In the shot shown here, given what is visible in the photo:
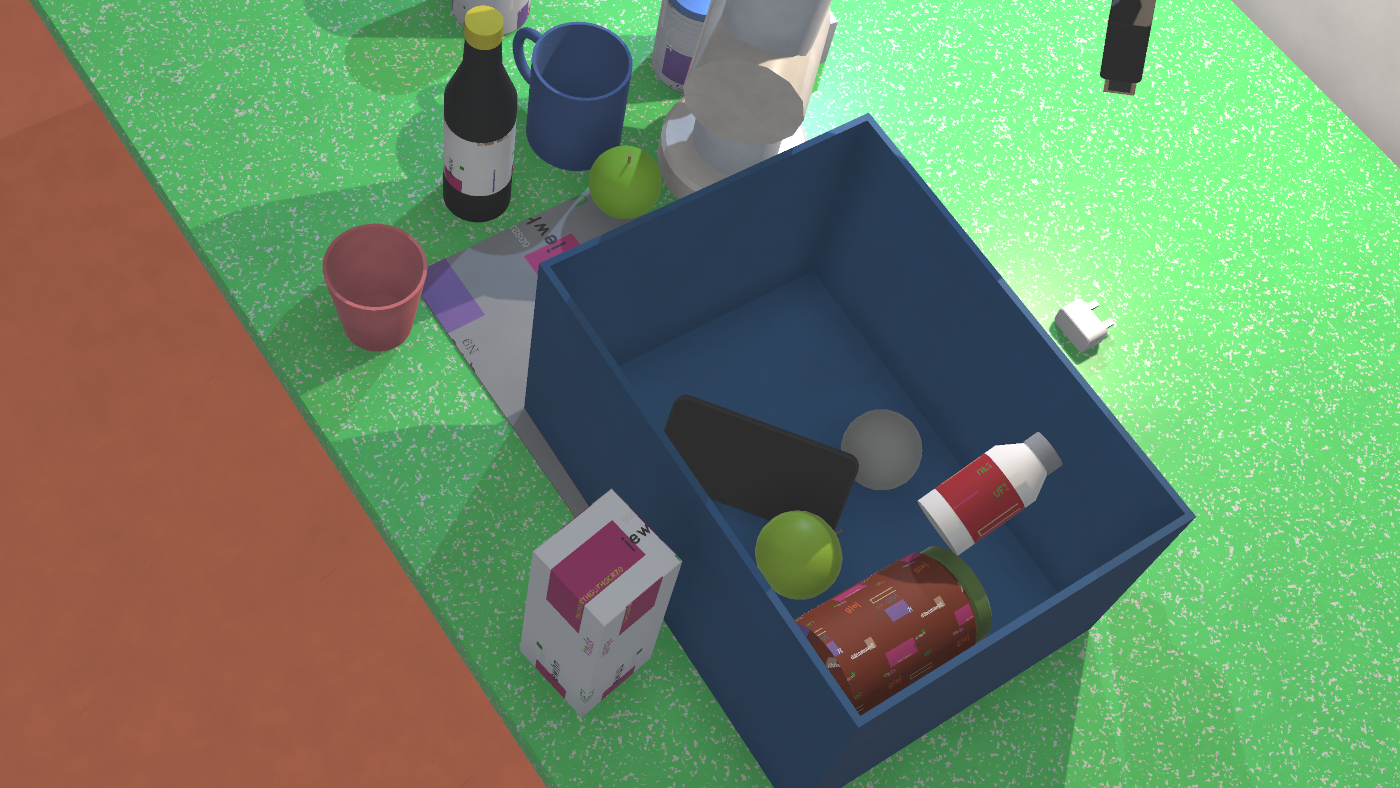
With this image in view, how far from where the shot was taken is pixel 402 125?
60.14 inches

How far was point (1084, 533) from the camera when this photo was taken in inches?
51.65

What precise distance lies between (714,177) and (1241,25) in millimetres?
620

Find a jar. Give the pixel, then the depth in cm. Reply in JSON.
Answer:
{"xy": [898, 625], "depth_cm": 118.6}

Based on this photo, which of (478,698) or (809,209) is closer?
(809,209)

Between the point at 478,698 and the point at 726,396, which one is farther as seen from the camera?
the point at 478,698

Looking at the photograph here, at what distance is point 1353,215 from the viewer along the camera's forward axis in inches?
64.31

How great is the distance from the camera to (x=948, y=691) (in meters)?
1.19

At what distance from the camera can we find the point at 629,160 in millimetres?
1462

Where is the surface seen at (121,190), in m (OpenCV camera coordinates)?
(-0.852, -0.300, 2.484)

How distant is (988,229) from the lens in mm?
1563

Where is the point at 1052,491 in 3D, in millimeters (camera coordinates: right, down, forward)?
(277, 77, 1325)

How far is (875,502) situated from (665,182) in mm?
357

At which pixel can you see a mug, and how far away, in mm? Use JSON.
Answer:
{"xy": [580, 74], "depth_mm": 1542}

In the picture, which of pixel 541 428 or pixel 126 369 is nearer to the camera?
pixel 541 428

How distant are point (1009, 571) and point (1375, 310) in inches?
18.88

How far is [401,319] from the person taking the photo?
4.486 ft

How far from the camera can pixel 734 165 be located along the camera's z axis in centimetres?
149.6

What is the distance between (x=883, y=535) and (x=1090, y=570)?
0.17 meters
